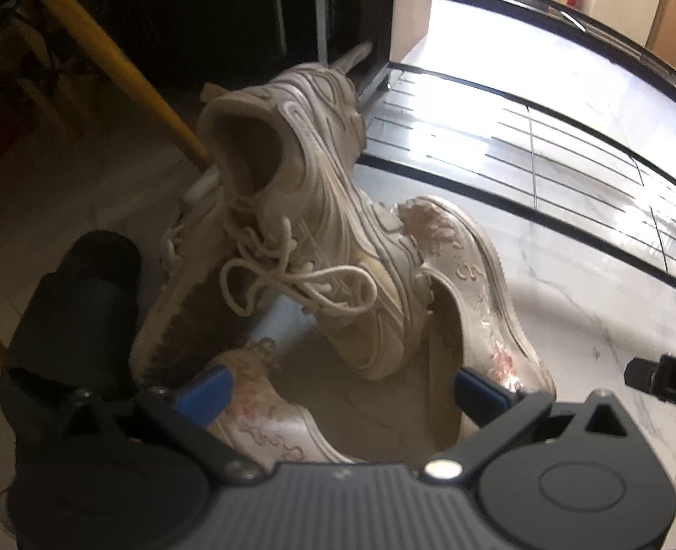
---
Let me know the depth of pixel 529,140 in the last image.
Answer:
Around 485 mm.
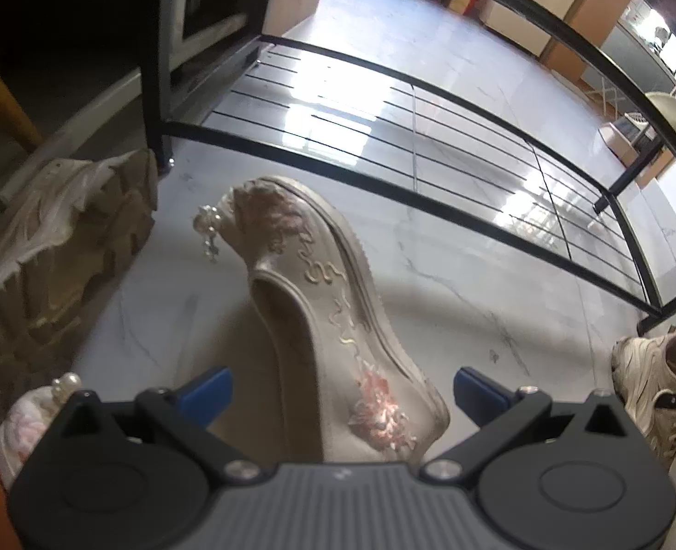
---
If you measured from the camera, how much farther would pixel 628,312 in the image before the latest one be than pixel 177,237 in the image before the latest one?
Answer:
About 44 mm.
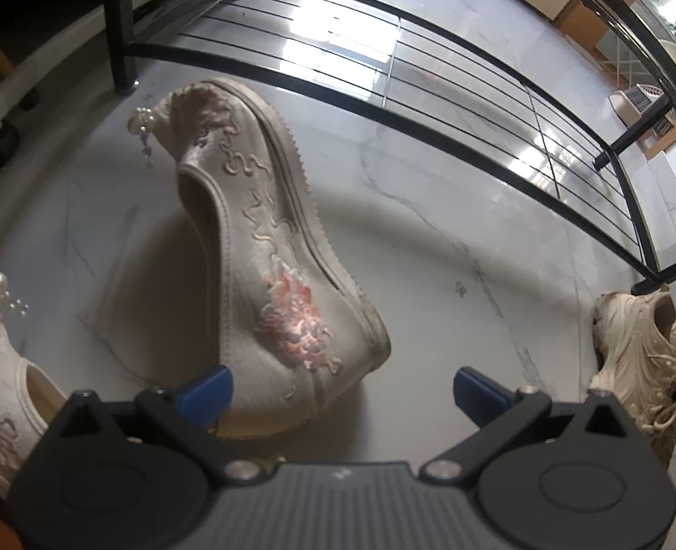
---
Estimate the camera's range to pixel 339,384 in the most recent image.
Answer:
Close to 179 mm.
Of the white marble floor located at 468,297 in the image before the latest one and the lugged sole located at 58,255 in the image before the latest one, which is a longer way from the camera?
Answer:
Farther: the white marble floor
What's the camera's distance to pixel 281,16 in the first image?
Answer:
Looks like 414 mm.
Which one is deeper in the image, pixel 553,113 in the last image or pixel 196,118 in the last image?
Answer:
The more distant is pixel 553,113 in the last image.
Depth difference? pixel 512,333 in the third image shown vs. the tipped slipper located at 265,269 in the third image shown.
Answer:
I'd say 118 mm.
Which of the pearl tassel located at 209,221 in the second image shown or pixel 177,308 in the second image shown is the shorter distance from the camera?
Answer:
Going with the pearl tassel located at 209,221 in the second image shown.
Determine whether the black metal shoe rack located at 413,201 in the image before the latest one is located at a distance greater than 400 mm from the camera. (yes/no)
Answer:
No
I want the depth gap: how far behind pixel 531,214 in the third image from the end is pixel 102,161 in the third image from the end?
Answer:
Estimated 91 mm.
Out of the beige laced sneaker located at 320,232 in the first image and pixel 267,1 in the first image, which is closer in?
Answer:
It's the beige laced sneaker located at 320,232 in the first image.
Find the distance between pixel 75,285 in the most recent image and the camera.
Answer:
That's 191 mm.
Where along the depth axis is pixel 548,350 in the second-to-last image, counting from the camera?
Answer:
328 mm.
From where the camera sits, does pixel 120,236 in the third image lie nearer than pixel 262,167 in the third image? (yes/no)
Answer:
No
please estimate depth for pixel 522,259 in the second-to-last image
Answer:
The depth is 394 mm.
